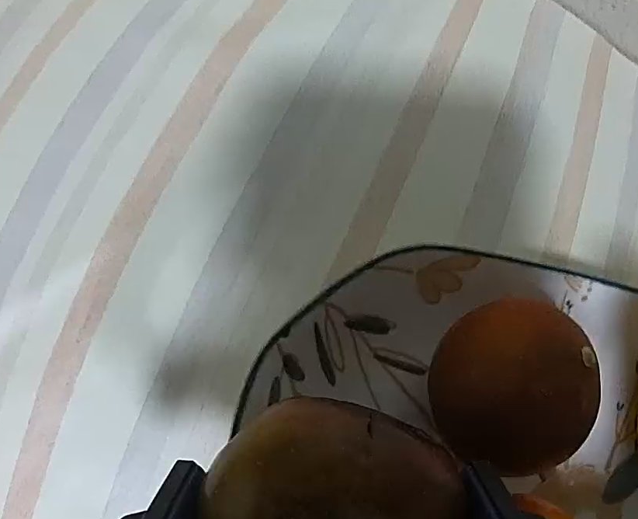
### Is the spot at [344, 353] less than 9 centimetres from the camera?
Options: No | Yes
No

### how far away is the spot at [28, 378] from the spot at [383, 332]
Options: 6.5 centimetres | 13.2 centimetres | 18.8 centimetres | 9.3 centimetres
13.2 centimetres

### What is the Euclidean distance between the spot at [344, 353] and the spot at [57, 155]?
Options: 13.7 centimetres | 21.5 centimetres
13.7 centimetres

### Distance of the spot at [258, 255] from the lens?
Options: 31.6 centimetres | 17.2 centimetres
17.2 centimetres

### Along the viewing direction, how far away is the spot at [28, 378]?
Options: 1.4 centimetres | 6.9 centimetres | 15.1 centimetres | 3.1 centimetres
15.1 centimetres

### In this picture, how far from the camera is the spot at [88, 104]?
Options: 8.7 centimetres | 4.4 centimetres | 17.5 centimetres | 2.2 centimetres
17.5 centimetres

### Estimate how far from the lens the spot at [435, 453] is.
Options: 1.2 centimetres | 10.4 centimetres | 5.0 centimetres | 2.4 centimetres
10.4 centimetres

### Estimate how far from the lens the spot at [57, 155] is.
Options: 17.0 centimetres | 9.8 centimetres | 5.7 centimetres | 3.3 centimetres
17.0 centimetres

